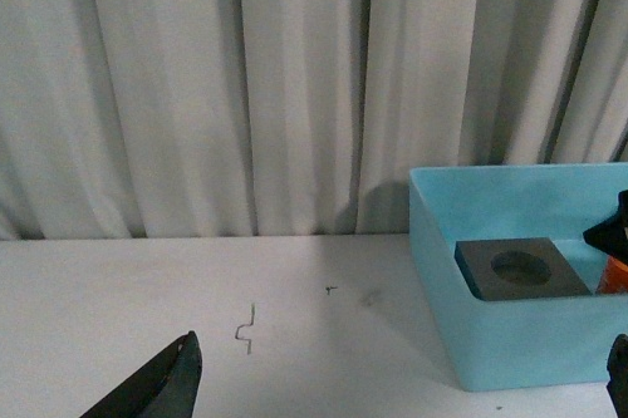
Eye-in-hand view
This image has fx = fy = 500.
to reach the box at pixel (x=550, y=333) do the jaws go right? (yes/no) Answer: yes
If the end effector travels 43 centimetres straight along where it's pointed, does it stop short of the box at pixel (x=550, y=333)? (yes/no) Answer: no
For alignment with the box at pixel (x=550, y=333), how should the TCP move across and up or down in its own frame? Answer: right by 14.2 centimetres, down by 18.2 centimetres
